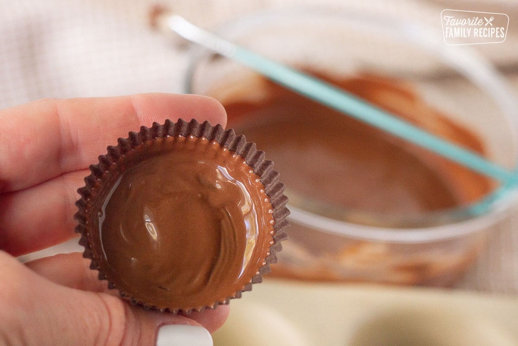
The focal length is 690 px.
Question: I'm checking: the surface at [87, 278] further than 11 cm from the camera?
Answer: yes

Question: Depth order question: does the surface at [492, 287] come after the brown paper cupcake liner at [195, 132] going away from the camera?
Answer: yes

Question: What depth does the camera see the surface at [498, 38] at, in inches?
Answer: ~8.5 in

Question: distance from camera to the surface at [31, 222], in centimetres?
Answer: ~15.8 cm

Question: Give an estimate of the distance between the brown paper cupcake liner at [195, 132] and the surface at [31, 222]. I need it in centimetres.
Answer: ~4.4 cm

